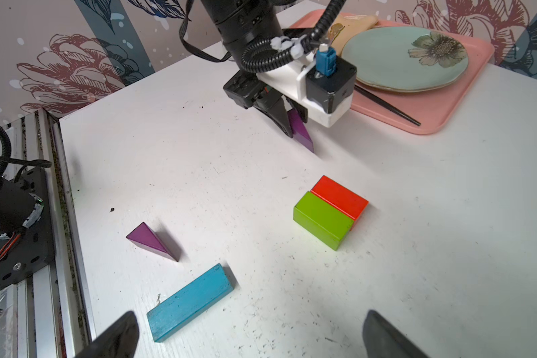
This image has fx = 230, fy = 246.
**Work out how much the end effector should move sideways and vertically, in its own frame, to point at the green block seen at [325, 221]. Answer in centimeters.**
right by 8.0 and down by 4.9

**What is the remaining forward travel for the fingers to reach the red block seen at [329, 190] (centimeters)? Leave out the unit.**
17.9

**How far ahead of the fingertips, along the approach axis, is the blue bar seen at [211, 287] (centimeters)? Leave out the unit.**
11.3

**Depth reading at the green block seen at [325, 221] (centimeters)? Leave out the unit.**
24.9

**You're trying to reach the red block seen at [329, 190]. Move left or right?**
right

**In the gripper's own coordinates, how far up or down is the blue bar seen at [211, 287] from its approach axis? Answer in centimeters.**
down by 10.6

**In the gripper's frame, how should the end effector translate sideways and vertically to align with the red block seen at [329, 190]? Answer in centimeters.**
right by 9.2 and down by 2.9

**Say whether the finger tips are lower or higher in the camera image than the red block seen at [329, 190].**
lower

